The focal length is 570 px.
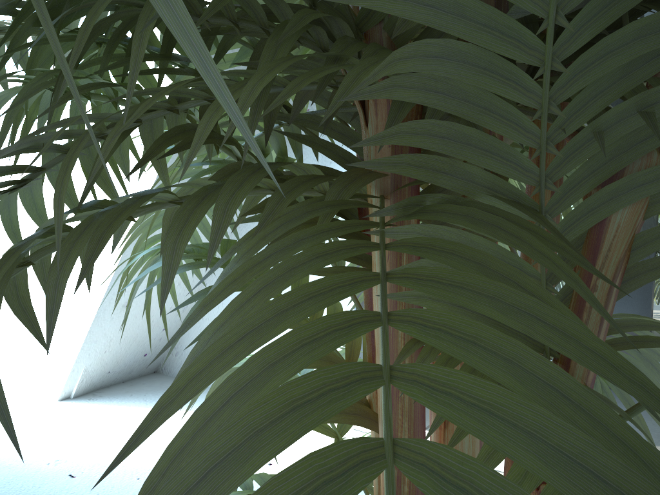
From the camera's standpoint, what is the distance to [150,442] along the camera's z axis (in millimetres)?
1761

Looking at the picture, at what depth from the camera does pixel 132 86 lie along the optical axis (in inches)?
9.2

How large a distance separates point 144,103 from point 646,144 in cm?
20

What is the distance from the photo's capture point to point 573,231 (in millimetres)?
259

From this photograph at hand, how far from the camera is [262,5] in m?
0.33

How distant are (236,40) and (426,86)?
0.64ft

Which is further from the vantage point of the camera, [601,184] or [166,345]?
[601,184]

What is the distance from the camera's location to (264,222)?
26cm

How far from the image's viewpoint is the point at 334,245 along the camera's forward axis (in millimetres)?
226

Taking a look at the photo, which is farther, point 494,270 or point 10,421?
point 10,421

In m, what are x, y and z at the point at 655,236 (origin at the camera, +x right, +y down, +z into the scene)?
(0.15, -0.01, 0.26)

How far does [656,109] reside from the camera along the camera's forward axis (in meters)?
0.22

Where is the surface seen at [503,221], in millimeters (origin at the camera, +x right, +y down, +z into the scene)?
(67, -10, 222)

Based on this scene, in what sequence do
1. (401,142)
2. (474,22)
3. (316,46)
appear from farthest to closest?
(316,46), (401,142), (474,22)

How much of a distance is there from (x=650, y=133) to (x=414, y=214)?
0.32 feet

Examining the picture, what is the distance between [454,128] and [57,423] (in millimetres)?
2034

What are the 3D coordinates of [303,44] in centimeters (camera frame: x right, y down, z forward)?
(-1, -11, 31)

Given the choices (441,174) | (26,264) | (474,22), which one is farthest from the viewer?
(26,264)

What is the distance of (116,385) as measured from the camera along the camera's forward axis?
229 cm

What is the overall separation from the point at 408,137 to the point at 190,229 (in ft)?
0.36

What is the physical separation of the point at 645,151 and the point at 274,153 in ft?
1.23

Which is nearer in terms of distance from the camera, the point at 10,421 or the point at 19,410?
the point at 10,421

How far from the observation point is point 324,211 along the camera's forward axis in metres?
0.26
